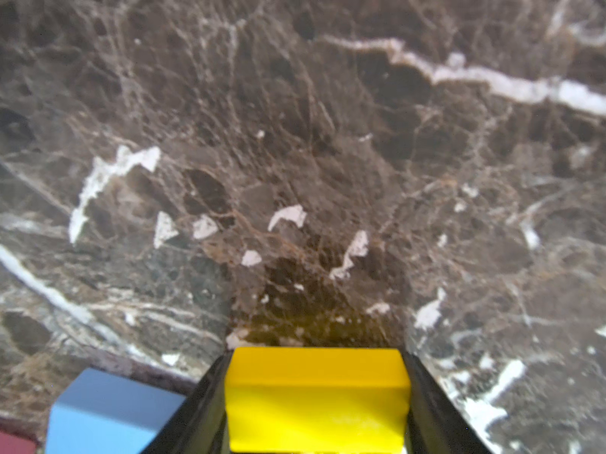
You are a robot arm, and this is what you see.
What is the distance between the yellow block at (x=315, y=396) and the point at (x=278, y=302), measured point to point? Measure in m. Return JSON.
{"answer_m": 0.030}
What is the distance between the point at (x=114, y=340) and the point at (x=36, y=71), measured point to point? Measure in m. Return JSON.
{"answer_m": 0.083}
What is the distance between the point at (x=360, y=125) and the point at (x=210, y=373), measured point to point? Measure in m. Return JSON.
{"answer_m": 0.086}
